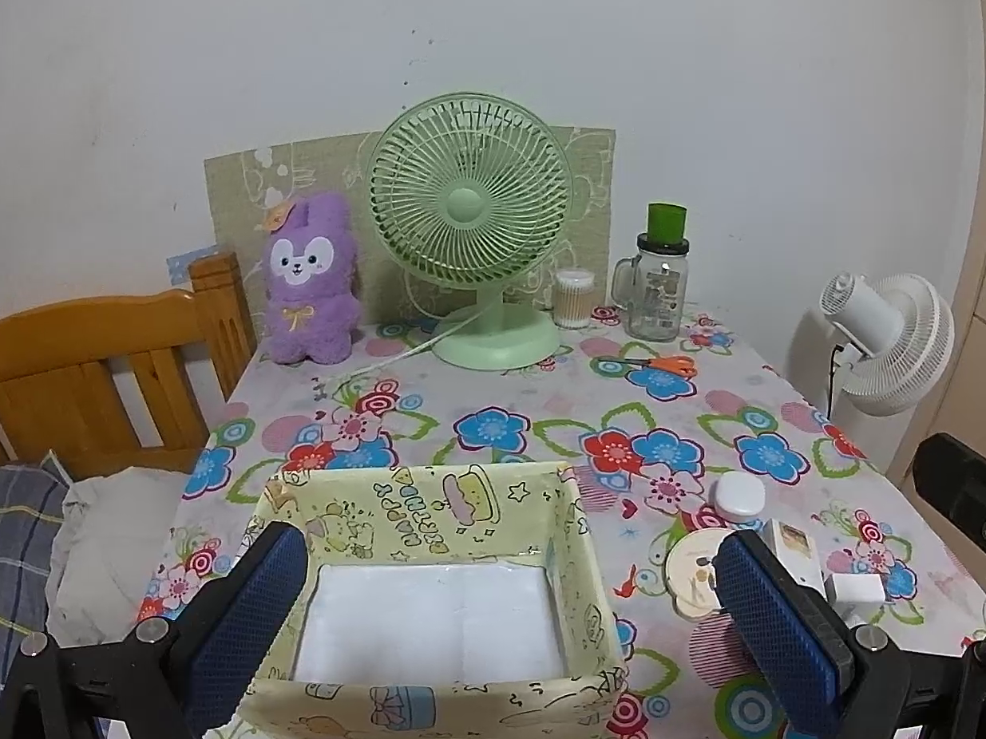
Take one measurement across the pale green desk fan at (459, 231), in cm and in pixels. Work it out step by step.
Actual size ~ 19.6 cm
Edges: (378, 231), (561, 231)
Apparent size = 561 - 378 = 183 px
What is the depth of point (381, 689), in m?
0.174
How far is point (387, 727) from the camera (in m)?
0.171
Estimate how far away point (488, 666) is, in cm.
27.2
